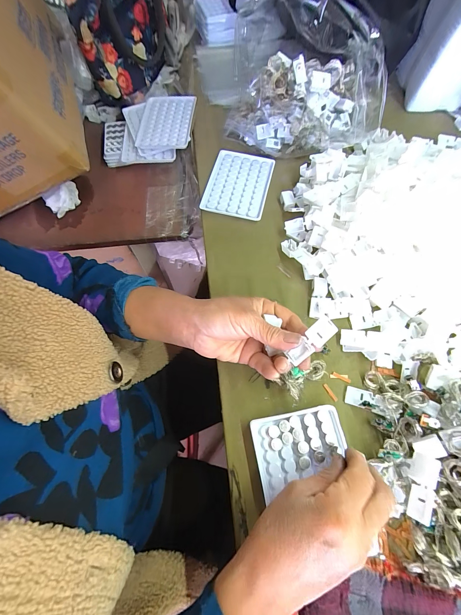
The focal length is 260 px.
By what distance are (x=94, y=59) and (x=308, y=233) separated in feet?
1.531

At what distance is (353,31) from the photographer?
1.098ft

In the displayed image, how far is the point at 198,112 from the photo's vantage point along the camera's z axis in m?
0.461

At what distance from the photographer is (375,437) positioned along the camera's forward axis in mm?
287

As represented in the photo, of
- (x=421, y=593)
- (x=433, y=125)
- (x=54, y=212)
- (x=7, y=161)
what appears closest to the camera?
(x=421, y=593)

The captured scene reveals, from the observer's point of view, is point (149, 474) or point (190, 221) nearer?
point (149, 474)

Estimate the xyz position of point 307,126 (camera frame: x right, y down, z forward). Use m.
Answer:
(0.117, -0.275, 0.394)

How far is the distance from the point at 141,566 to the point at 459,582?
1.074 feet

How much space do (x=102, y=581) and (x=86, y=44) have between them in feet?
2.238

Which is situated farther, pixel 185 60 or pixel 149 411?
pixel 185 60

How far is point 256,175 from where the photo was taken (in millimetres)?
417

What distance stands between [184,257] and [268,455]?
100.6 centimetres

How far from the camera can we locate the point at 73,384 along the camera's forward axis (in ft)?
0.791

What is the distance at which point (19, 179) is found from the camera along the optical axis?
0.371m

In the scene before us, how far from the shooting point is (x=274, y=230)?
1.260ft

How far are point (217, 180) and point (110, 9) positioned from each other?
0.341m

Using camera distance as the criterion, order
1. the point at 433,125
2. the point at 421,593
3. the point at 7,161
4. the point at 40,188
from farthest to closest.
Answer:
the point at 433,125, the point at 40,188, the point at 7,161, the point at 421,593

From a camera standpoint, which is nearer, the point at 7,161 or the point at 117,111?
the point at 7,161

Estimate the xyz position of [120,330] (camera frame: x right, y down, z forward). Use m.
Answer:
(-0.131, 0.027, 0.308)

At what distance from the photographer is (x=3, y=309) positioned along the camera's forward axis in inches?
8.06

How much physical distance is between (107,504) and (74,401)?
10.1cm

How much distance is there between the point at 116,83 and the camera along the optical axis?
0.476 m

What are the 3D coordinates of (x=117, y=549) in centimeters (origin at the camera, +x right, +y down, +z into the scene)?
(-9.6, 20.7, 22.2)
